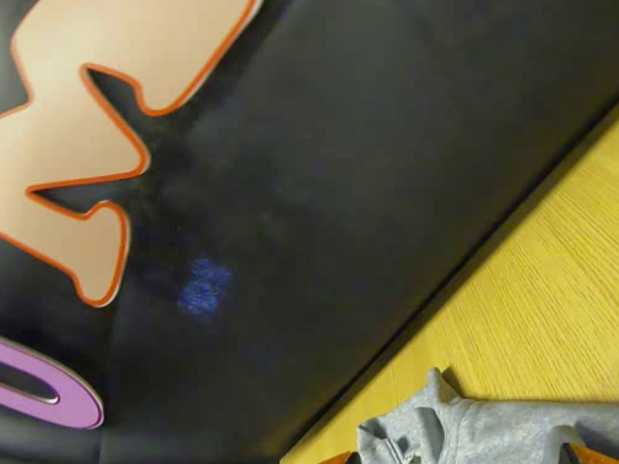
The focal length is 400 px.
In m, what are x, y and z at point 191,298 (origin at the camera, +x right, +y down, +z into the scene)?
(-0.121, 0.067, 0.378)

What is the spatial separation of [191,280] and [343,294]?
0.500 feet

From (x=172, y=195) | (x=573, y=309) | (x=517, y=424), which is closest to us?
(x=517, y=424)

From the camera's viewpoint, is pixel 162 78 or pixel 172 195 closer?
pixel 162 78

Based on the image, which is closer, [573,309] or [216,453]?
[573,309]

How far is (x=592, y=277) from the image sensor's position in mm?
240

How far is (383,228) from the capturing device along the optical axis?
13.62 inches

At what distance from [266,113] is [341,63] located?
68 millimetres

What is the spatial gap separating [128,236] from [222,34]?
8.30 inches

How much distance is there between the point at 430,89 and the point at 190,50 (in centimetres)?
19.4

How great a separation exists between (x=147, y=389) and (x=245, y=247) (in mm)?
279

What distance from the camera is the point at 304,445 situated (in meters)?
0.554

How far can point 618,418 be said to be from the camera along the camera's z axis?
140 millimetres

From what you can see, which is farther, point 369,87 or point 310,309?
point 310,309

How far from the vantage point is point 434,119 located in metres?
0.284

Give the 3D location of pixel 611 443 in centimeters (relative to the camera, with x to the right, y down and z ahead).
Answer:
(15.2, 12.8, 13.4)

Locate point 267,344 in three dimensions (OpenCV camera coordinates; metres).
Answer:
(-0.050, 0.132, 0.409)

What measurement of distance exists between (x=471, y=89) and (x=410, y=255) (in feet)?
0.610

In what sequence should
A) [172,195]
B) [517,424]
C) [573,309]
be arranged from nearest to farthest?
[517,424] → [573,309] → [172,195]

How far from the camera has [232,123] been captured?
298mm

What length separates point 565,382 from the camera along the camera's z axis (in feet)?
0.695

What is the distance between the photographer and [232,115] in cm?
29.5

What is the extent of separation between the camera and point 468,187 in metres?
0.335
